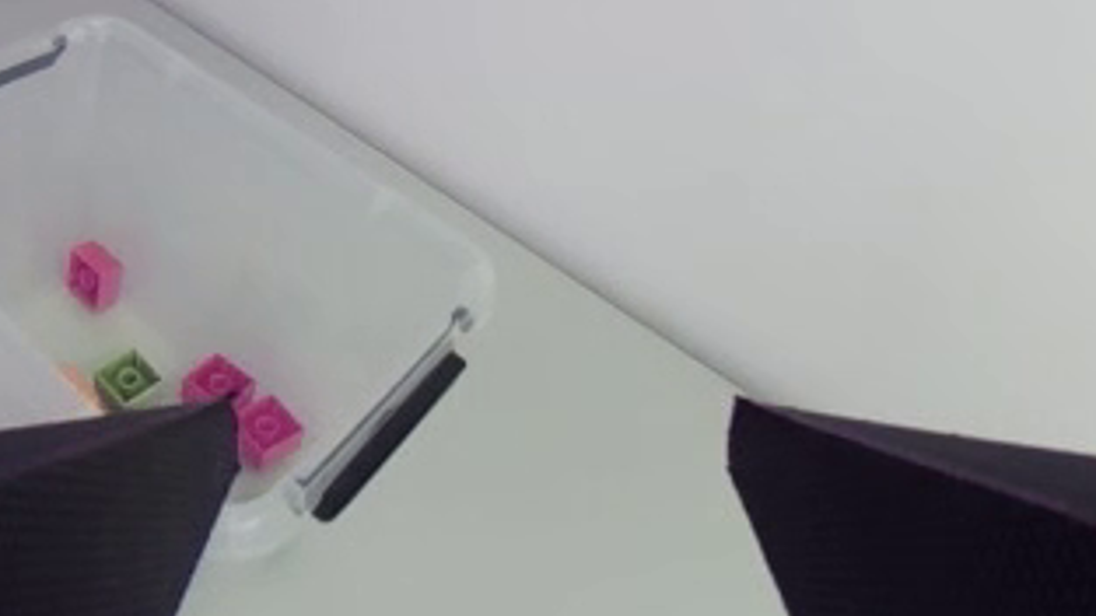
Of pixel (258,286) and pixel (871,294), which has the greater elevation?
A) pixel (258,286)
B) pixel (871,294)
B) pixel (871,294)
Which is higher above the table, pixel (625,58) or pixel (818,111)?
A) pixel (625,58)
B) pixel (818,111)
B) pixel (818,111)
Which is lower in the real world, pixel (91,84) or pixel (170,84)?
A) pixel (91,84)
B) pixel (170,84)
A) pixel (91,84)
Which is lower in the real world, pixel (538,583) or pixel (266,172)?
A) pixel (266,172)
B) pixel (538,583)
B) pixel (538,583)
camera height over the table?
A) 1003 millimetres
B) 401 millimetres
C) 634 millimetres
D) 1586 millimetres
B) 401 millimetres
